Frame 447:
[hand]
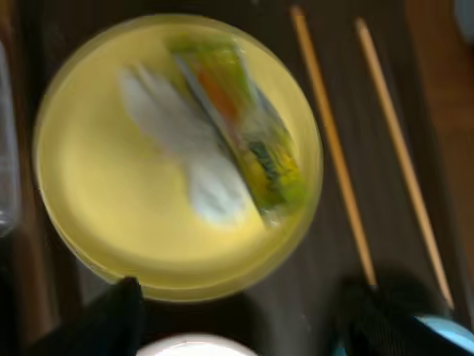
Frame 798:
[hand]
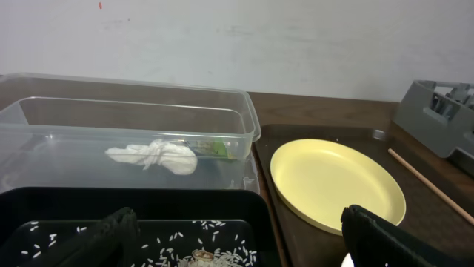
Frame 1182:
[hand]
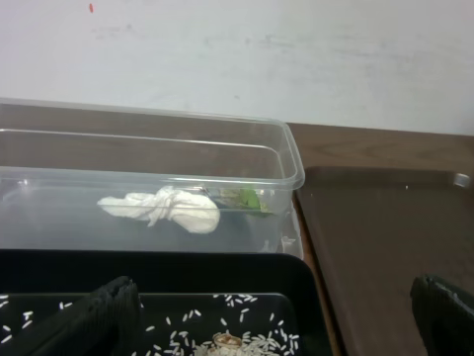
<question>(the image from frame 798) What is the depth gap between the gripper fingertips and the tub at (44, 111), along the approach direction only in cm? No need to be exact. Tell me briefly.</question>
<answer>Around 25 cm to go.</answer>
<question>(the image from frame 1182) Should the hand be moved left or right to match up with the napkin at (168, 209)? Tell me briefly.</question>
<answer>The napkin at (168, 209)? left.</answer>
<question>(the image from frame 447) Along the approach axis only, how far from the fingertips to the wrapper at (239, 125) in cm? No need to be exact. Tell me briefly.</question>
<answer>About 14 cm, forward only.</answer>
